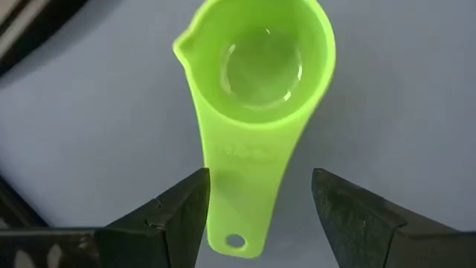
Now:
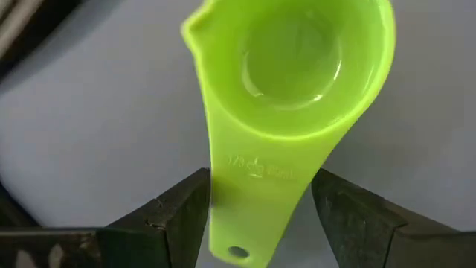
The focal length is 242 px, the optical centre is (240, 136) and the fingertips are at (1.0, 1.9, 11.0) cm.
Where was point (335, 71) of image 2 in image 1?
[298, 72]
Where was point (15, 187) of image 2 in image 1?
[17, 183]
